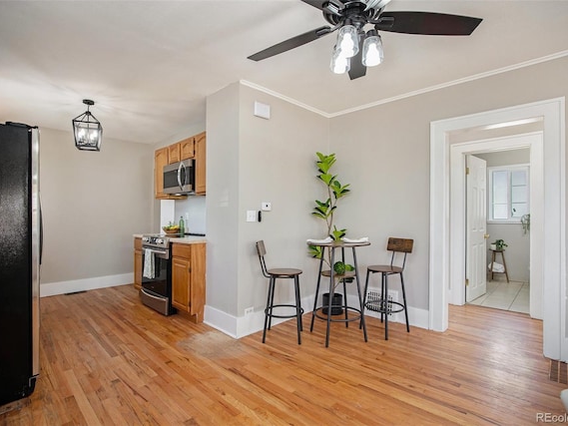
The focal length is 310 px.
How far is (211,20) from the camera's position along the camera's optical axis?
6.90 feet

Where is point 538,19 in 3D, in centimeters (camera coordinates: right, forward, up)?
(170, 208, 129)

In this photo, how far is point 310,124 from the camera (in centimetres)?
387

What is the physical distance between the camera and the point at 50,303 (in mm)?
4146

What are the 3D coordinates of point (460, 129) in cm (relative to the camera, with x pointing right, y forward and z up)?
(174, 306, 82)

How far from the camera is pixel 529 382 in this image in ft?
7.24

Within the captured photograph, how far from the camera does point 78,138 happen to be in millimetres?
3188

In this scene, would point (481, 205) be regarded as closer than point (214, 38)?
No

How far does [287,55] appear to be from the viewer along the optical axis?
2.57 m

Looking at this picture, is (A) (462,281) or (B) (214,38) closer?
(B) (214,38)

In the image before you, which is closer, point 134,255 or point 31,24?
point 31,24

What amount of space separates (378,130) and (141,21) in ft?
8.59

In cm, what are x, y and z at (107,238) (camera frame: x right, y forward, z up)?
(-297, 518, -44)

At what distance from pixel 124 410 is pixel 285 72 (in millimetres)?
2890

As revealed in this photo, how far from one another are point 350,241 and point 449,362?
1289 mm

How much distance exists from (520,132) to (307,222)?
2690 mm

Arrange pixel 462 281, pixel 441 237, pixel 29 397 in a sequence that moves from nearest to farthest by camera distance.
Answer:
pixel 29 397, pixel 441 237, pixel 462 281

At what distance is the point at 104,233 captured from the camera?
16.9 feet

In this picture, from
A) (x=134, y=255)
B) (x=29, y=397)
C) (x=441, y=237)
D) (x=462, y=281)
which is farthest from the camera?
(x=134, y=255)

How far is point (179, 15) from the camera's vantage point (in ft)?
6.73

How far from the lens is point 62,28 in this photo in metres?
2.18

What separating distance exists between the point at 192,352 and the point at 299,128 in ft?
8.71

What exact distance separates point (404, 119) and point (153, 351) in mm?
3437
